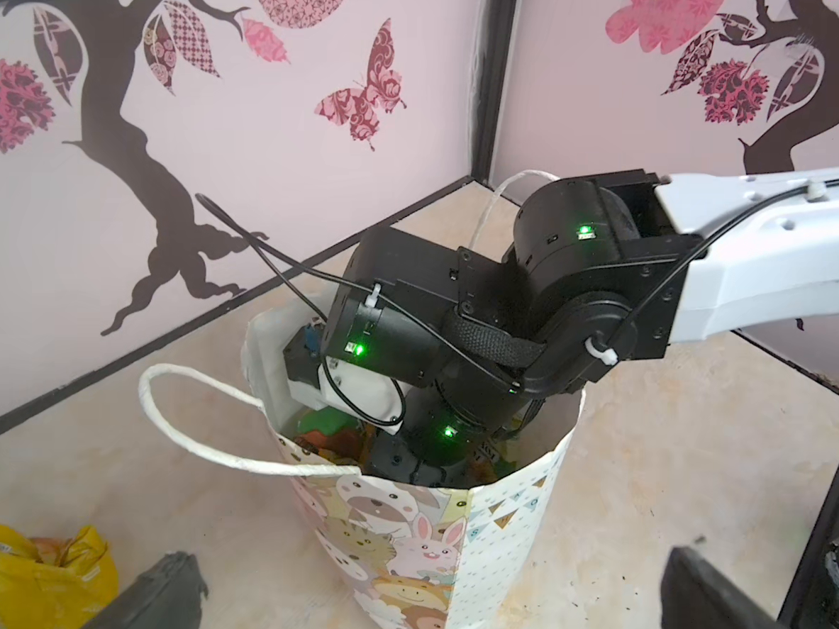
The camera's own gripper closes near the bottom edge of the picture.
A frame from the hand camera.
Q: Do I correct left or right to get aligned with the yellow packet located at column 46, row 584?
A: Left
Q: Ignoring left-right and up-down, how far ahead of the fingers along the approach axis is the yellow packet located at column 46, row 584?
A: 7.6 inches
